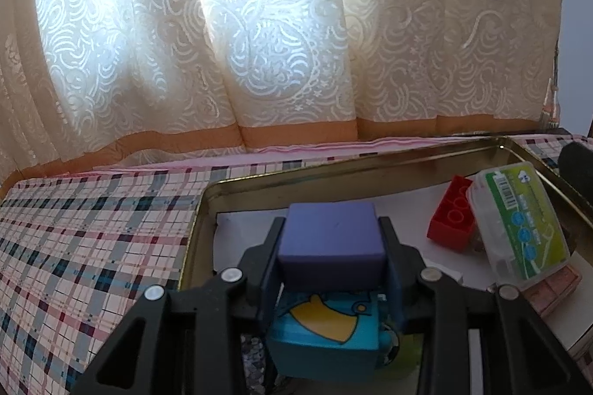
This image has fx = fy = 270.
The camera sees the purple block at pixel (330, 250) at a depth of 9.2 centimeters.
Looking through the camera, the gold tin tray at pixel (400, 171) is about 22.6 centimeters away.
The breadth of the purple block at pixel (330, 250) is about 3.8 centimeters.
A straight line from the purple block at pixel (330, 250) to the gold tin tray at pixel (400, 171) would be 14.8 centimeters long.
